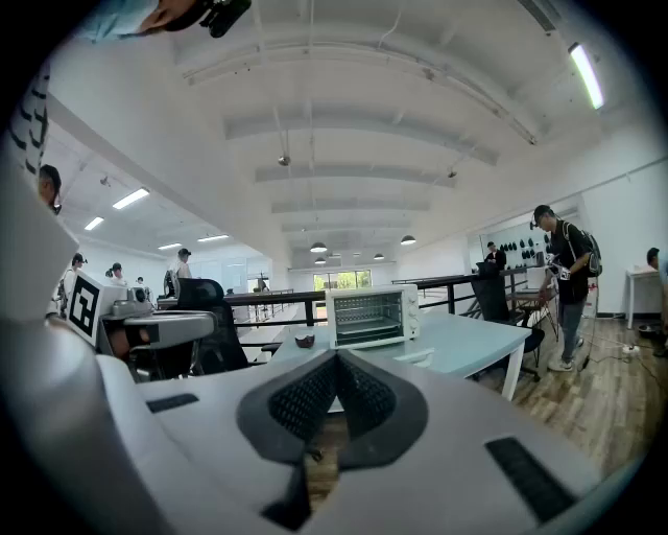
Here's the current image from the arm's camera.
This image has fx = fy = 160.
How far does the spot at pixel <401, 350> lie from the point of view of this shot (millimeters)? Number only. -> 614
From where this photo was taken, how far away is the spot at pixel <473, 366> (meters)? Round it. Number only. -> 0.40
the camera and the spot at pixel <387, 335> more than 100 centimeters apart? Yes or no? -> no
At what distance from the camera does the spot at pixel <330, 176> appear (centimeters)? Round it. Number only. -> 336
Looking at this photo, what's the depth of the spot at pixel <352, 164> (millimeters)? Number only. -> 3219
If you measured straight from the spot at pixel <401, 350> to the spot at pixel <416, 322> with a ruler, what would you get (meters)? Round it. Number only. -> 0.16
